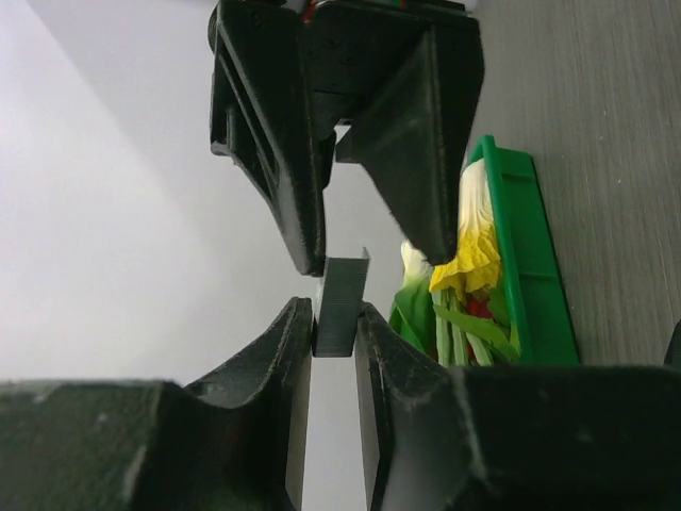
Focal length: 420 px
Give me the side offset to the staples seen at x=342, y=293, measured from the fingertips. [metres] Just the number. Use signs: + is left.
-0.003
